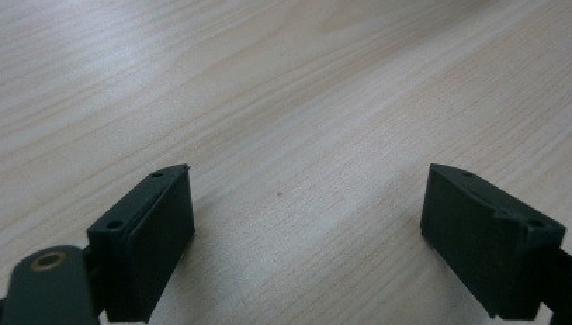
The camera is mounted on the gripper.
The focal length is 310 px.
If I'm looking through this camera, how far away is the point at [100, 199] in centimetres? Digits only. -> 11.2
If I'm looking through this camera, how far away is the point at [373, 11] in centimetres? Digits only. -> 16.8
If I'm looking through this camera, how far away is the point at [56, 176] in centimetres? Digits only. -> 11.6
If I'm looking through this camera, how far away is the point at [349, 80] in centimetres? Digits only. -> 14.3
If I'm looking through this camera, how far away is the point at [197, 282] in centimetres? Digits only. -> 9.9
